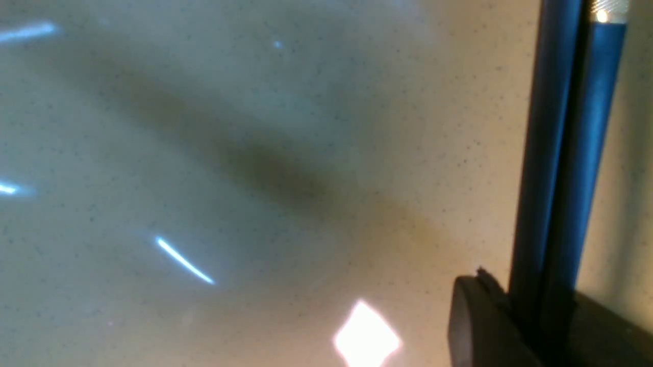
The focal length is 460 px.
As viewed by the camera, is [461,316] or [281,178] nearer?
[461,316]

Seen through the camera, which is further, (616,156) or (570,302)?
(616,156)

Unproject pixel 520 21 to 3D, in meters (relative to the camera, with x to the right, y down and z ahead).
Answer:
(0.064, -0.060, 0.162)

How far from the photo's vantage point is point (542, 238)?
92mm

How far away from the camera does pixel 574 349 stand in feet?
0.281

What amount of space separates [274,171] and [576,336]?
0.121 metres

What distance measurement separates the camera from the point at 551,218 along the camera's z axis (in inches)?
3.58

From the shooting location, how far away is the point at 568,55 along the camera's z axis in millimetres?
80

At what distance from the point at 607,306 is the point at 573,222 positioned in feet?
0.401

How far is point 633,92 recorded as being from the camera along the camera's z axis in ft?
0.543

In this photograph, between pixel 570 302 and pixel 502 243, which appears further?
pixel 502 243

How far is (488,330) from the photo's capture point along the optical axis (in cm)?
8.6

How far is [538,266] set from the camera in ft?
0.307

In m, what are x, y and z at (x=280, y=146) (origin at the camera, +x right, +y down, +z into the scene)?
(-0.021, -0.017, 0.177)

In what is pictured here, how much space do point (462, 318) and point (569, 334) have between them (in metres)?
0.020

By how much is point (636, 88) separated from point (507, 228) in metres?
0.067

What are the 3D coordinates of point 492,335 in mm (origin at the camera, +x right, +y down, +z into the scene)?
(29, 26, 85)

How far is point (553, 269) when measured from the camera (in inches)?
3.62

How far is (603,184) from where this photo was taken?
174 mm
